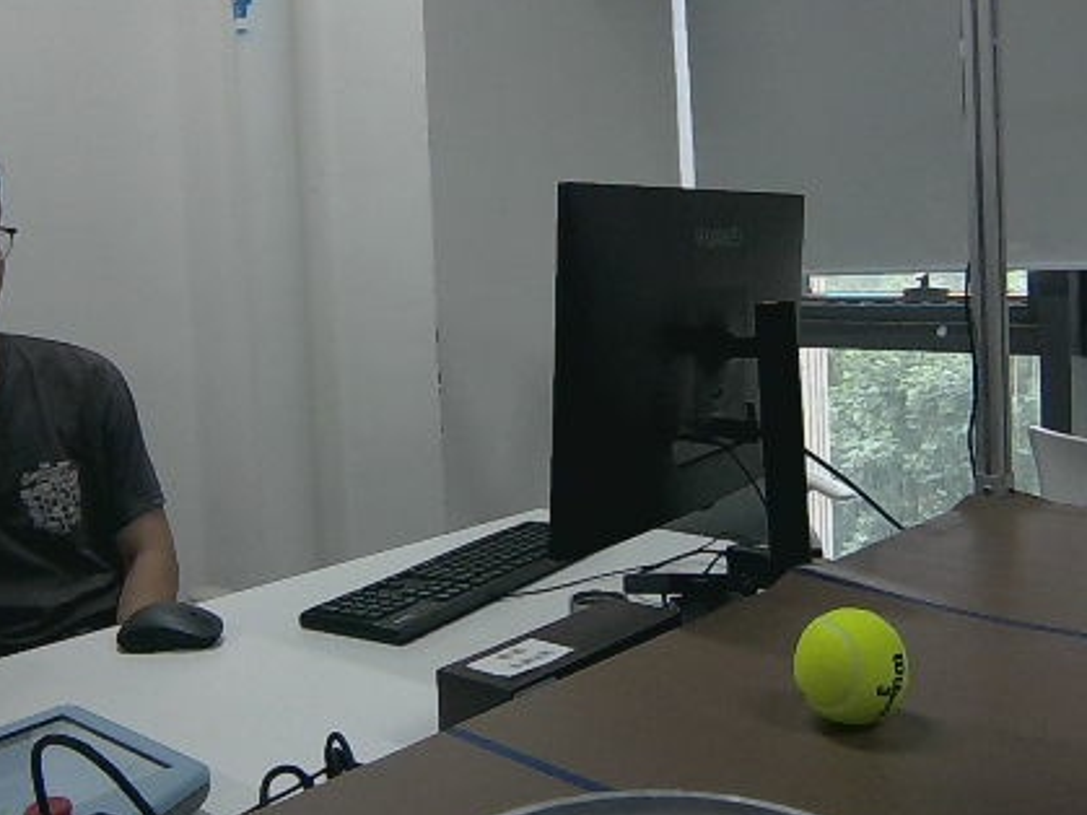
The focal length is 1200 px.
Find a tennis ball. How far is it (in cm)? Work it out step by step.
Position in the image: (849, 652)
Edges: (852, 608), (852, 722)
Span in pixels = 722 - 608 = 114 px
True span ≈ 6.6 cm
Depth = focal length * true span / span in pixels = 1200 * 6.6 / 114 = 69.5 cm
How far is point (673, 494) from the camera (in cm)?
114.4
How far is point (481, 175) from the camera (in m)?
2.452
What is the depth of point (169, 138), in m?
2.603
